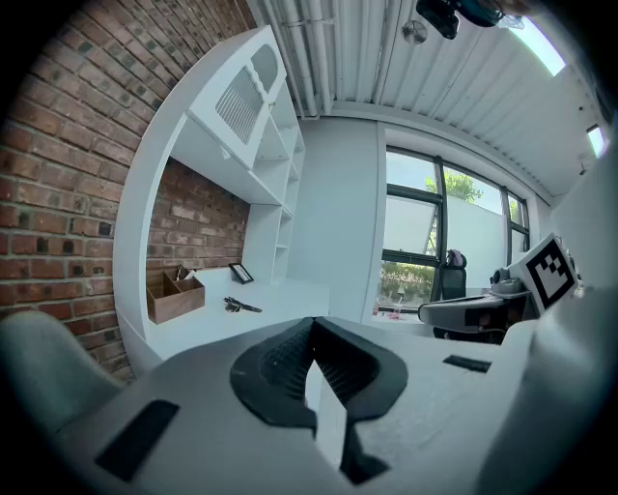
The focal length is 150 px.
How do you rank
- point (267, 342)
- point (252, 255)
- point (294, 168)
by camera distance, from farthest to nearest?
point (294, 168), point (252, 255), point (267, 342)

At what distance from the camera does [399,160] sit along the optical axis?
5.537ft

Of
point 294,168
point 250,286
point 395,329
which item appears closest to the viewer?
point 250,286

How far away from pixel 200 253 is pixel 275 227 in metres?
0.456

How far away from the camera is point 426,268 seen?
64.26 inches

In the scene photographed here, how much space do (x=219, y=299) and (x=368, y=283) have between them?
1273mm

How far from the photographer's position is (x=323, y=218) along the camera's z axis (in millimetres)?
1424

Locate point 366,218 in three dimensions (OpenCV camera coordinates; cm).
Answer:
(56.5, -29.0, 139.6)

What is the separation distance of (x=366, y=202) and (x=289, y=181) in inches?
31.26

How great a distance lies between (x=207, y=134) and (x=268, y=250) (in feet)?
2.264

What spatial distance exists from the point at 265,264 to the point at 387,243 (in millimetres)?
1504

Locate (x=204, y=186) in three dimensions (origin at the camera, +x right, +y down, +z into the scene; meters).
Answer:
(-0.533, -0.307, 0.610)

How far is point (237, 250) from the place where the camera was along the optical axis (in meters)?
0.980

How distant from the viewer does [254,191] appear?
2.318 ft

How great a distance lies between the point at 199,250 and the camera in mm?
653

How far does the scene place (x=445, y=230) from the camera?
154.2 centimetres

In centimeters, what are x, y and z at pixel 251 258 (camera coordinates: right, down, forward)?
(-38.0, 7.6, 90.8)

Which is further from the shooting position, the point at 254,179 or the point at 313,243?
the point at 313,243

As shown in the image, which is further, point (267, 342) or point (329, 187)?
point (329, 187)

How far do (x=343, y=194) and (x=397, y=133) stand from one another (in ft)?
4.071

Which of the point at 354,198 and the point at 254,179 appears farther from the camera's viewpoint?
the point at 354,198

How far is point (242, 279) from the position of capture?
805 mm

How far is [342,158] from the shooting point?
4.740 feet
